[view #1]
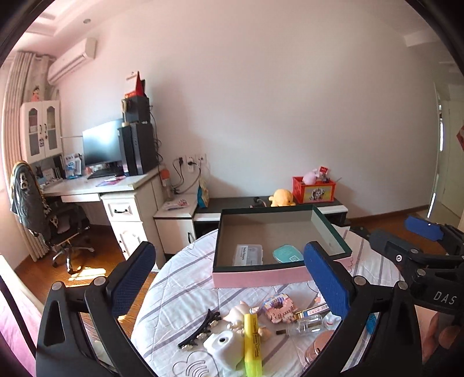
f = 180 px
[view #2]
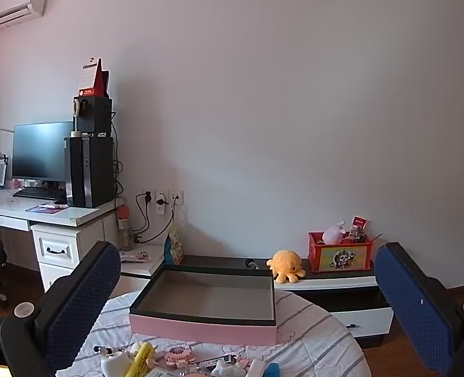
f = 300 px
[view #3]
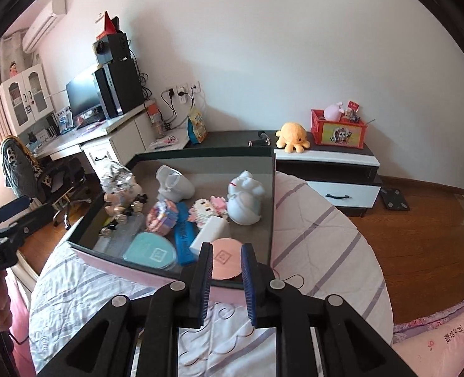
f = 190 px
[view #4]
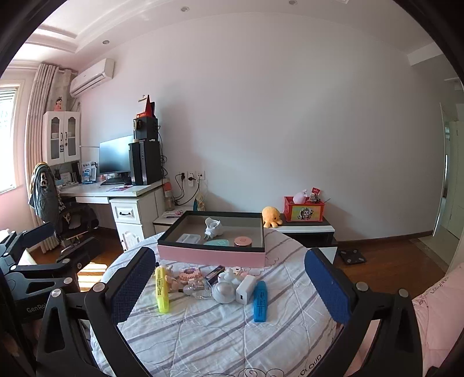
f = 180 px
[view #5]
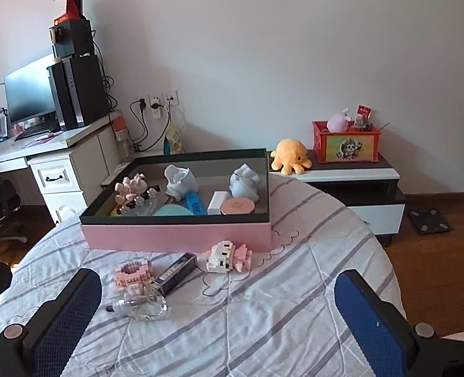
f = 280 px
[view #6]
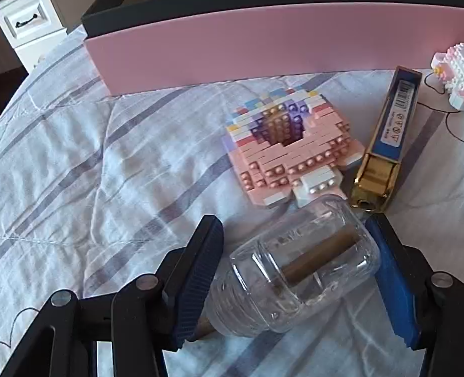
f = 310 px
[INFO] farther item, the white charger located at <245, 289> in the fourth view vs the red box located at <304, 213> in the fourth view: red box
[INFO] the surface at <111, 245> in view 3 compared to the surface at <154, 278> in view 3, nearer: surface at <154, 278> in view 3
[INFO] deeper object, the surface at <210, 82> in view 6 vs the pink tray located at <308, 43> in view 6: surface at <210, 82> in view 6
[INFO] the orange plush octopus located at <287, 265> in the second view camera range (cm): 143
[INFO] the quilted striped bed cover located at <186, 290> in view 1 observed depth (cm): 30
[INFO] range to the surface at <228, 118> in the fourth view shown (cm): 145
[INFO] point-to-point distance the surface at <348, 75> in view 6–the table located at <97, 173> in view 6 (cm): 15
